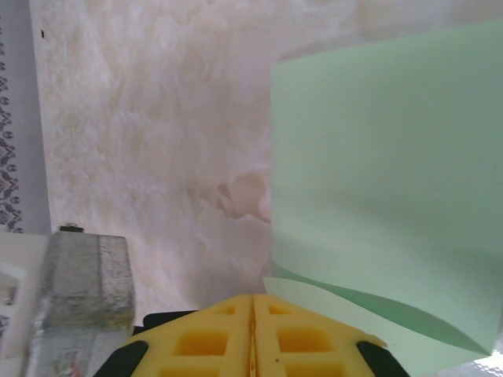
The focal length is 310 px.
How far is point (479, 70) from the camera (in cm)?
9.5
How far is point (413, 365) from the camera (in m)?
0.117
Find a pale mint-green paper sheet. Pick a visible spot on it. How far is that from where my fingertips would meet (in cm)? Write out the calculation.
Where the fingertips would meet: at (253, 308), depth ≈ 9.3 cm
Pale mint-green paper sheet: at (388, 129), depth ≈ 11.6 cm
Ahead = object depth - fingertip depth = 11.6 - 9.3 = 2.3 cm
Right of the fingertips ≈ 5.1 cm
Down from the fingertips ≈ -5.9 cm
Distance = sqrt(ahead^2 + right^2 + down^2) = sqrt(2.3^2 + 5.1^2 + (-5.9)^2) = 8.1 cm
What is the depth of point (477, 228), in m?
0.099
